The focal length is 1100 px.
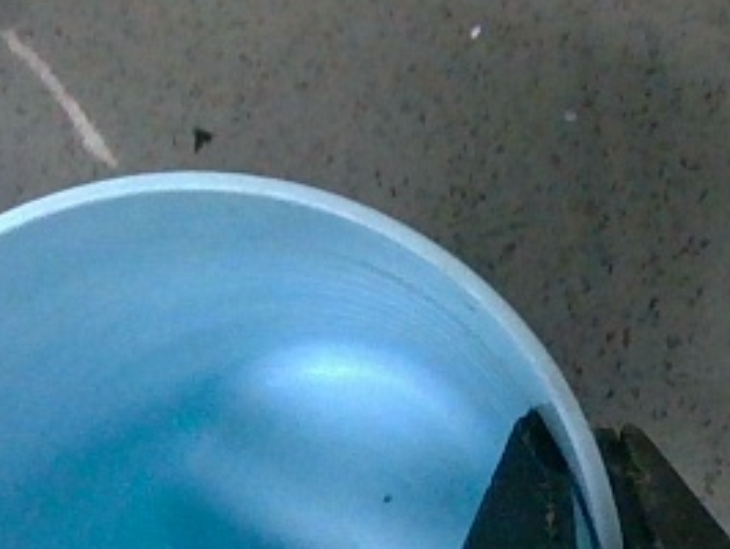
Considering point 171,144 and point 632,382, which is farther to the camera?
point 171,144

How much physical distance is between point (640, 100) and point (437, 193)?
54 millimetres

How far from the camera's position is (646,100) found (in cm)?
26.0

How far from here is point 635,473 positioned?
0.088 meters

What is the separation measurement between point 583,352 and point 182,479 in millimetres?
120

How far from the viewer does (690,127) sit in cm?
25.5

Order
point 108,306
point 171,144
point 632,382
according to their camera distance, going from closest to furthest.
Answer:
point 108,306, point 632,382, point 171,144

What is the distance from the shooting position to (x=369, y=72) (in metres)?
0.280

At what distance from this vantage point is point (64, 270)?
113mm

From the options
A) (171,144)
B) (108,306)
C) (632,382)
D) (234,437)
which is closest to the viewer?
(108,306)

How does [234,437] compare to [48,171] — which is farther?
[48,171]

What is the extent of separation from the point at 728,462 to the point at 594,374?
0.034 metres

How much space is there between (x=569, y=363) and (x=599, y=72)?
7.3 centimetres

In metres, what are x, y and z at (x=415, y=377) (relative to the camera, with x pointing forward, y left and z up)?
(0.147, -0.007, -0.014)

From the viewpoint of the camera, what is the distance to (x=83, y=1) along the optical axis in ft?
1.012

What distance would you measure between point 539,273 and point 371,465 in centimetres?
11.2

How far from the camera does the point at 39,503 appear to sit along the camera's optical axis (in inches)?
5.36

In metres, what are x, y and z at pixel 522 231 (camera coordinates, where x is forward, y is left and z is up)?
(0.258, -0.038, 0.010)

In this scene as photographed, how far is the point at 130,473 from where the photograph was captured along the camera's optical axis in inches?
5.80

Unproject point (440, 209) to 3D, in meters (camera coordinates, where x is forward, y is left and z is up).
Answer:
(0.265, -0.019, 0.016)

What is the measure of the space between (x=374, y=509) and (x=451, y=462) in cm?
1.3

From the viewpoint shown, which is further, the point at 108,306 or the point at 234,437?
the point at 234,437

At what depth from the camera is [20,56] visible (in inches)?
12.15
